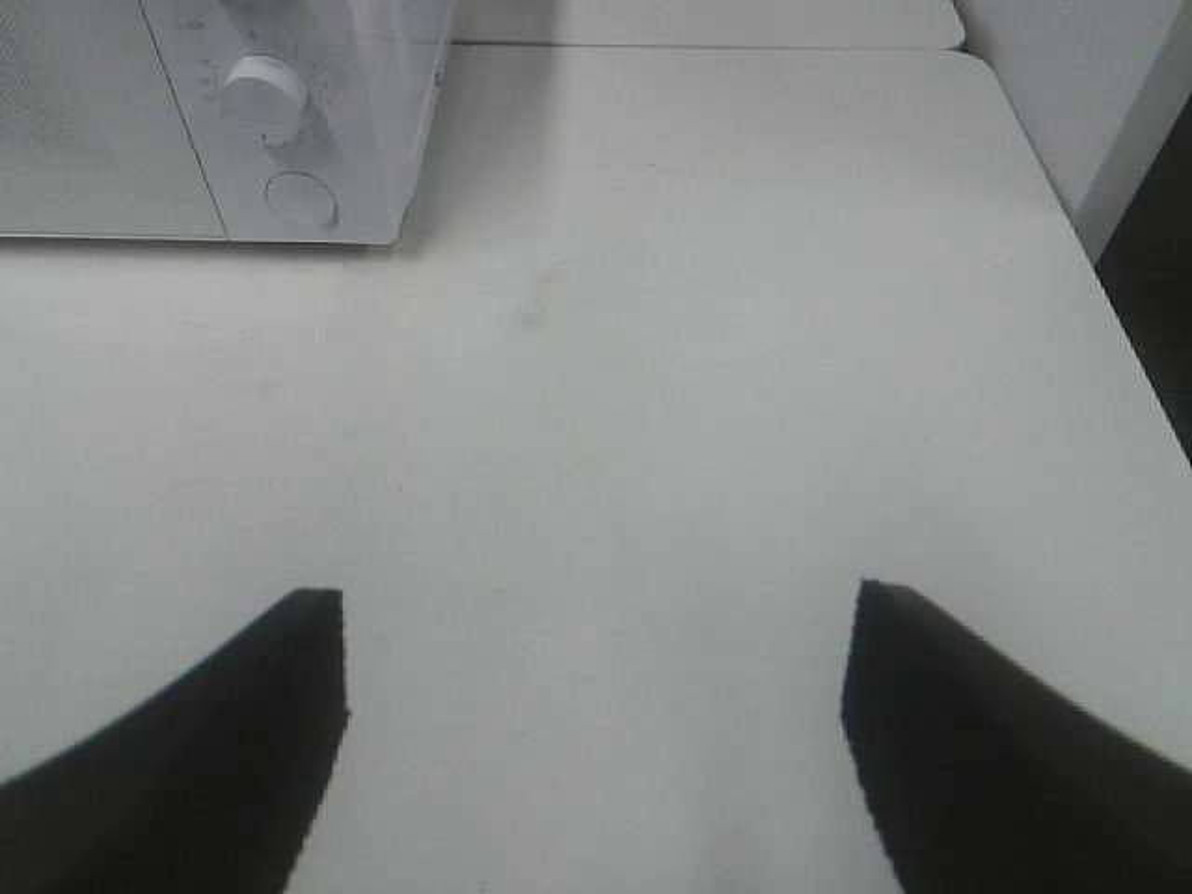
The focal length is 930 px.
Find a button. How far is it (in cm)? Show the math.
Pixel: (302, 198)
Opposite edges: (265, 200), (334, 200)
Apparent span = 334 − 265 = 69 px
Actual span ≈ 3.6 cm
Depth = focal length × actual span ÷ apparent span = 930 × 3.6 ÷ 69 = 48.5 cm
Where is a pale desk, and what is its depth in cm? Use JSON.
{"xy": [708, 373], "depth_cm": 47.9}
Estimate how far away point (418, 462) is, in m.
0.440
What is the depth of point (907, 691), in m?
0.102
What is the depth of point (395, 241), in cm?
54.1
